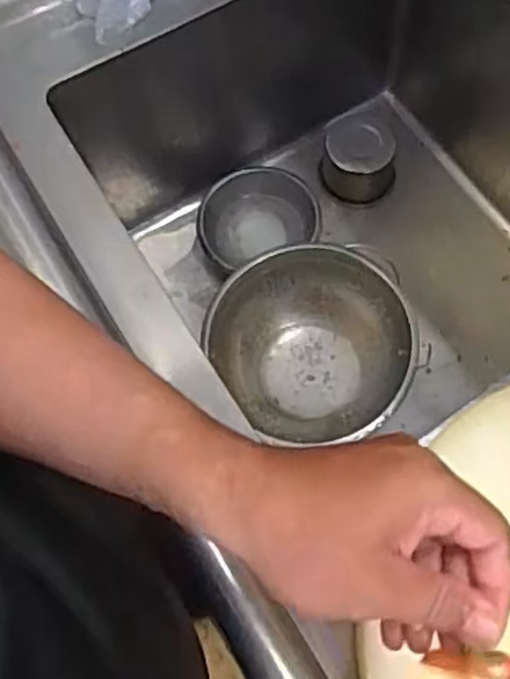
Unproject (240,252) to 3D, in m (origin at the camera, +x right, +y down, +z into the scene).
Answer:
(-0.018, -0.129, 1.076)

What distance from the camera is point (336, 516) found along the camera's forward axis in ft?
1.09

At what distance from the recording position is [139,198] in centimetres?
104.4

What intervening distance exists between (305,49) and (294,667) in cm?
70.2

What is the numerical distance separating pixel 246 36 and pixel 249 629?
0.65 m

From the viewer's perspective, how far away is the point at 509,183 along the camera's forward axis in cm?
102.4

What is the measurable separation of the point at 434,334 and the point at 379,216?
20.6cm

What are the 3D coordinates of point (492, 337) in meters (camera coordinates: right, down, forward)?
(0.328, -0.006, 1.028)

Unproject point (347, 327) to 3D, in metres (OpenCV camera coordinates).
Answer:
(0.125, -0.021, 1.016)

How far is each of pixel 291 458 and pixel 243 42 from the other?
68.8 centimetres

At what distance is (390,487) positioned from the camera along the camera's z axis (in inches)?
13.05

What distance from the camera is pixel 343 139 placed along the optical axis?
1033mm

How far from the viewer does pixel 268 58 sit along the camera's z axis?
94.1cm

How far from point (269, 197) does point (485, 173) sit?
1.032 ft

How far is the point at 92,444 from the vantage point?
1.199 ft

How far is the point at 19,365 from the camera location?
373 millimetres

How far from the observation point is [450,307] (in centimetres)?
105.7
